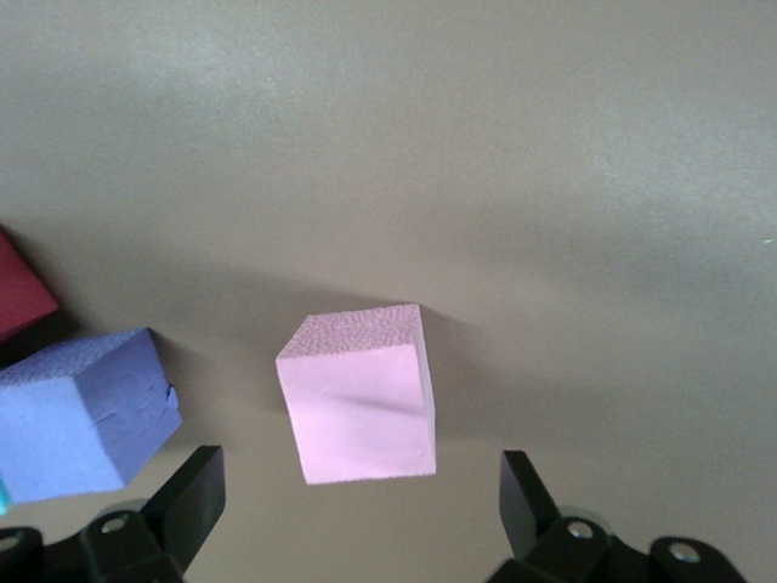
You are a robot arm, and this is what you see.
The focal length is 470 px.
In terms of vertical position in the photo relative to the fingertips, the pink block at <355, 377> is further up.
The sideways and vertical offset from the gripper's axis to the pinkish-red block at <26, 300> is 184 mm to the left and 53 mm up.
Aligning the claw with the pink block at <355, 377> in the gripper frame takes 5 mm to the left and 26 mm up.
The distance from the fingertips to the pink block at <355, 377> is 43 mm.
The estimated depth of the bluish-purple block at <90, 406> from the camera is 216 mm.
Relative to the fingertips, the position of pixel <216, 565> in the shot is lower.
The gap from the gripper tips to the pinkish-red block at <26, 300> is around 211 mm.
